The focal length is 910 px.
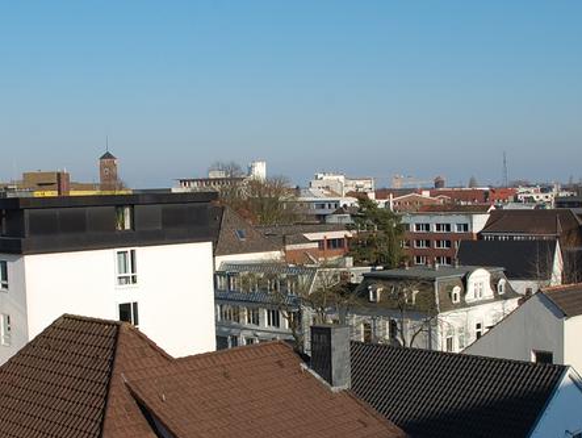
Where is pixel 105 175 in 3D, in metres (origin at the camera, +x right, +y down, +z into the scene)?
(-11.17, -2.59, 54.96)

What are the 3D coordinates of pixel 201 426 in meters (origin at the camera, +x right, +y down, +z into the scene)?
(-1.26, 2.94, 12.71)

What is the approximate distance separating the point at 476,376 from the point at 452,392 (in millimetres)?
640

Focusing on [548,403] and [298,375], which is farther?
[548,403]

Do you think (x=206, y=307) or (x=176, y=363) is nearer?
(x=176, y=363)

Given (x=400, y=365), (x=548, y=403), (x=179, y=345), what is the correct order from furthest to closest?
(x=179, y=345) > (x=400, y=365) > (x=548, y=403)

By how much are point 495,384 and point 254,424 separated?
806 centimetres

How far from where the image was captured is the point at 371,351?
23051mm

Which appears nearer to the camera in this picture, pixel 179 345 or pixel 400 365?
pixel 400 365

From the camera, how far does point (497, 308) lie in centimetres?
4630

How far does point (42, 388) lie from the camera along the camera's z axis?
1422 cm

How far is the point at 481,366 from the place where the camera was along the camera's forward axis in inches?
799

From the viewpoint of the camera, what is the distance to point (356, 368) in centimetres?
2280

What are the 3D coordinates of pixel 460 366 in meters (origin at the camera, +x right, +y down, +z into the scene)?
(3.89, 3.38, 20.65)

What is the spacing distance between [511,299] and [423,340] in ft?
22.0

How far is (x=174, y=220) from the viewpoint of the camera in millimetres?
34993

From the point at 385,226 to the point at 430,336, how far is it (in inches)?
1114

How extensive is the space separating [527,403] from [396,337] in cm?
2546

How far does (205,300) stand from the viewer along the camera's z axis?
118ft

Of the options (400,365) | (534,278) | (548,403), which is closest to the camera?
(548,403)

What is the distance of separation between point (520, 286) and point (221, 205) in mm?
21980

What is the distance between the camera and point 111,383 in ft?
42.5

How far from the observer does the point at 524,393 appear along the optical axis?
18822mm
